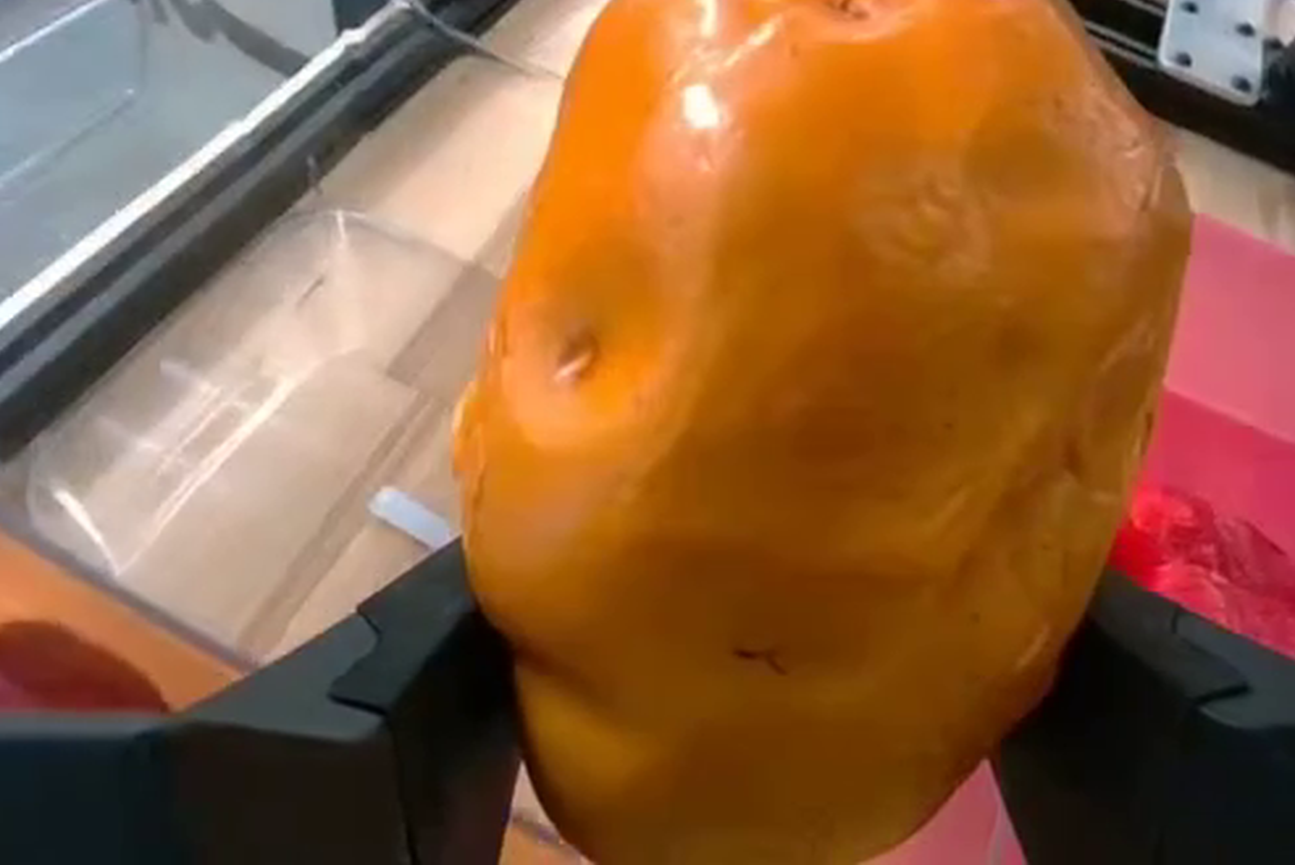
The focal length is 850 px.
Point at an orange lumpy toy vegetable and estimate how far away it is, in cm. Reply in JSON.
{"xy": [802, 432], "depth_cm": 6.0}
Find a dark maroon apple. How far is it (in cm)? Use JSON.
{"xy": [24, 666], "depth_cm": 15.7}
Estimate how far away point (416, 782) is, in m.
0.06
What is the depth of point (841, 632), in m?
0.07
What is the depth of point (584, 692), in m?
0.07
